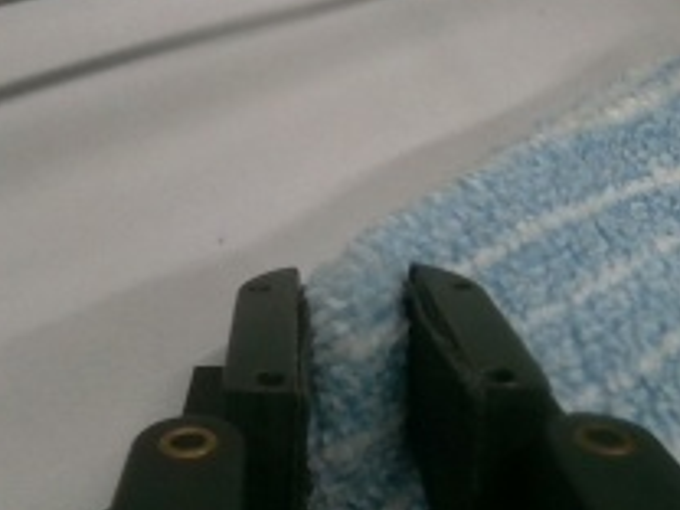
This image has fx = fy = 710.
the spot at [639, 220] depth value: 13.8 cm
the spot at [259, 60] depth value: 14.2 cm
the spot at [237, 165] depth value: 12.9 cm
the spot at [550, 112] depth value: 16.6 cm
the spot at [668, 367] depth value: 12.1 cm
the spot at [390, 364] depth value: 9.4 cm
